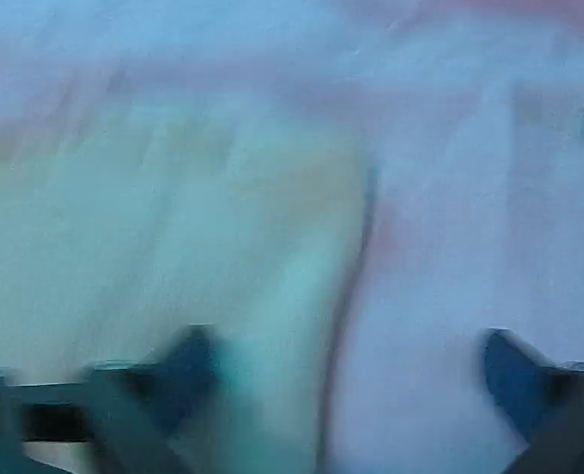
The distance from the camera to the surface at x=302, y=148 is 219 mm.
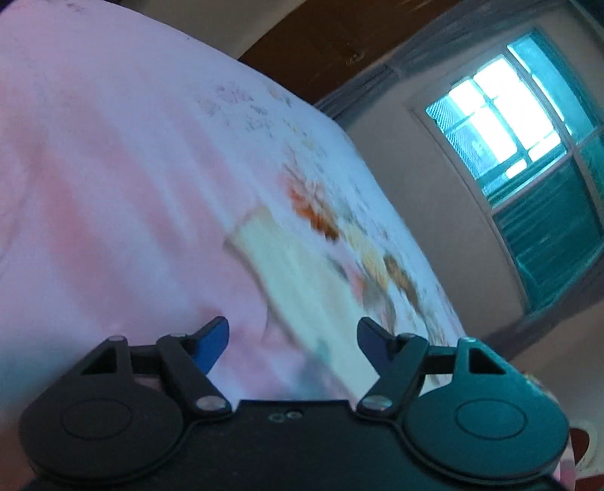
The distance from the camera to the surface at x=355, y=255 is 307 mm.
